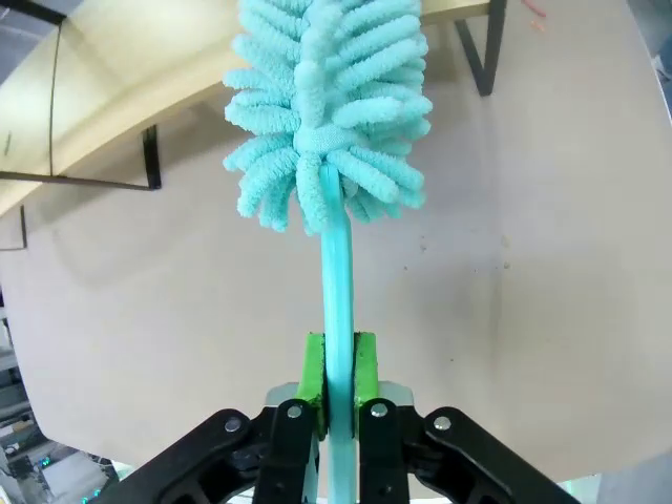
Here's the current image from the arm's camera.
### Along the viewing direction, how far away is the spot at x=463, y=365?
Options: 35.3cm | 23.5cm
35.3cm

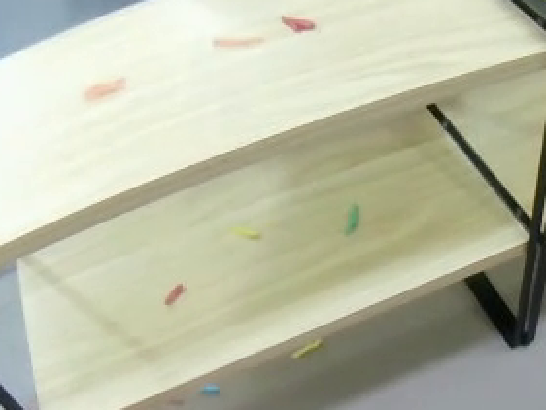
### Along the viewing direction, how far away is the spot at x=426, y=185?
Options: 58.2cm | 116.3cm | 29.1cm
58.2cm

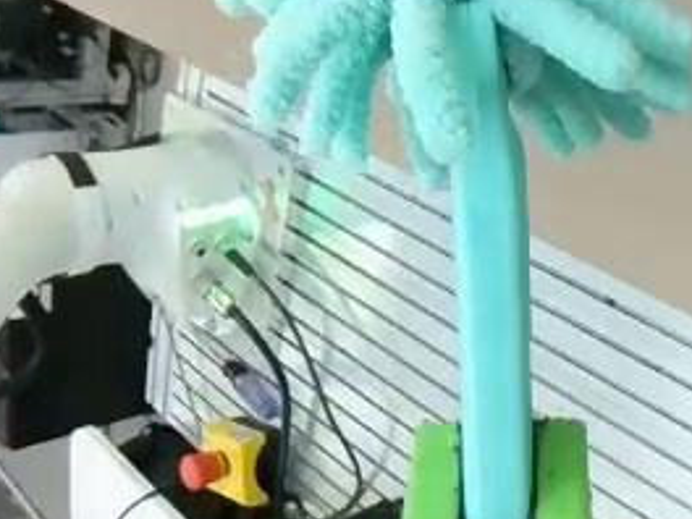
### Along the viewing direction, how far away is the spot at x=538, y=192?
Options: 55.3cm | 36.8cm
55.3cm

